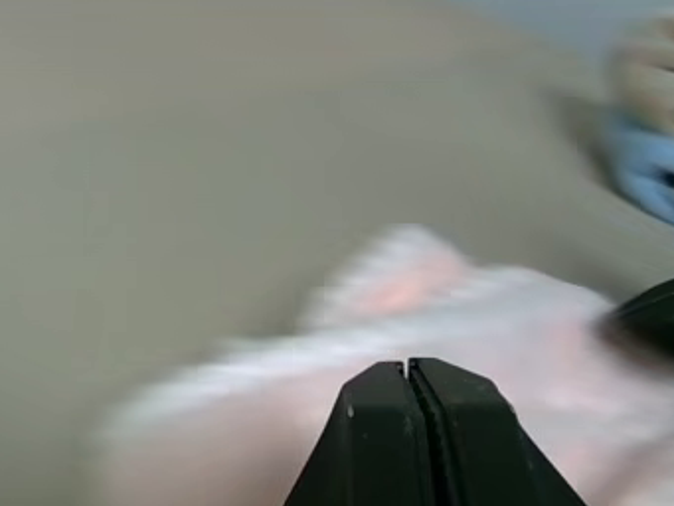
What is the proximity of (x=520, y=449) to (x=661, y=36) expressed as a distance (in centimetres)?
42.7

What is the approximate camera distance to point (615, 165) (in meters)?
0.440

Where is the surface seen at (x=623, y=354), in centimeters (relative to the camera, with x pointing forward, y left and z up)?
(22.2, -8.2, -2.9)

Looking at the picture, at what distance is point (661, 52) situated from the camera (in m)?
0.433

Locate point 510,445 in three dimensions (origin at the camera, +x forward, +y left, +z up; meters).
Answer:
(0.072, -0.016, -0.018)

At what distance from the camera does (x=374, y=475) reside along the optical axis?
0.068 m

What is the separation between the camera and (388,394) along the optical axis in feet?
0.267

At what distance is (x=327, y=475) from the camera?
0.230ft

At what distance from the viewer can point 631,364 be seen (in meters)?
0.221

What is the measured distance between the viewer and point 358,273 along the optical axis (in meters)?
0.252

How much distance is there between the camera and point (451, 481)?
6.8cm

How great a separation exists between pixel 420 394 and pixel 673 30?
1.404 ft

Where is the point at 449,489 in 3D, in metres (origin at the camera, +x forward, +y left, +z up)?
(0.067, -0.010, -0.021)

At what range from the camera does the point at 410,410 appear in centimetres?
7.7
